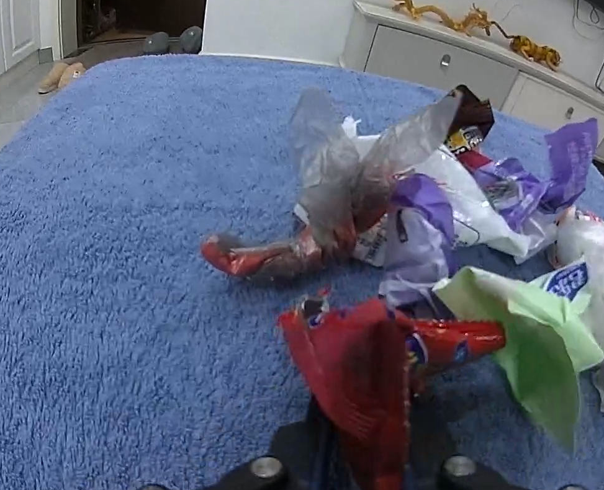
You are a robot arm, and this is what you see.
Which is farther from the spot the photo was taken from, point 219,298 or point 449,20?
Point 449,20.

State how much farther from the camera point 317,38 is than point 174,396.
1318 mm.

Tell me the distance between the camera and point 369,50.
1203 mm.

distance from camera to point 105,488?
97 mm.

What's the distance from my viewpoint to point 204,184?
212 mm.

What's the straight distance from point 204,184 over to point 105,488?
162 mm.

Checking: how far is point 317,38 from point 219,298?
1570 mm.

